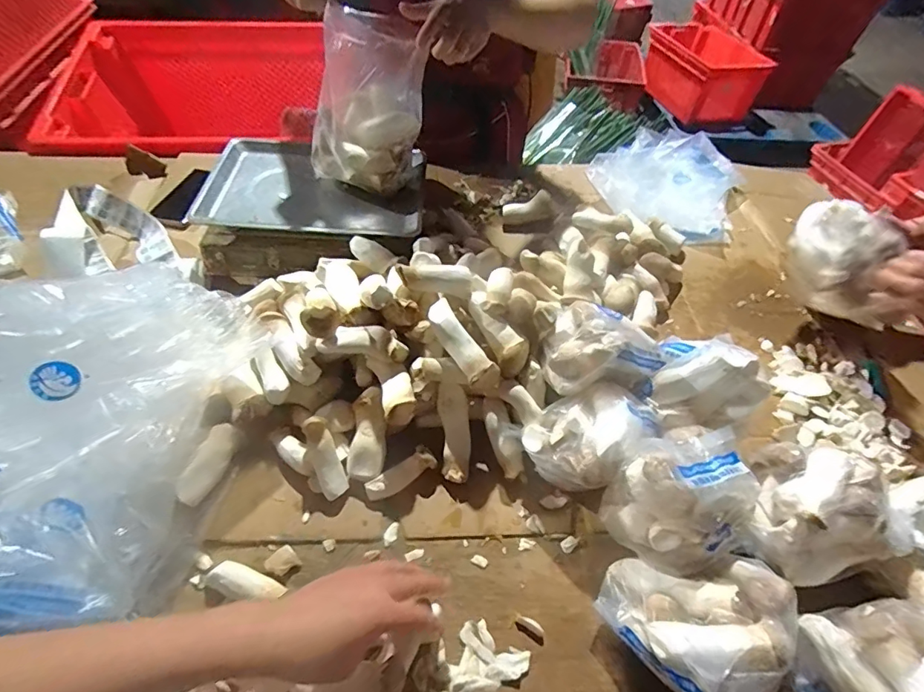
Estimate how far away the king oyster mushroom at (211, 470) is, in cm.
56.6
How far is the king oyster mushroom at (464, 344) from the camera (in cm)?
58.3
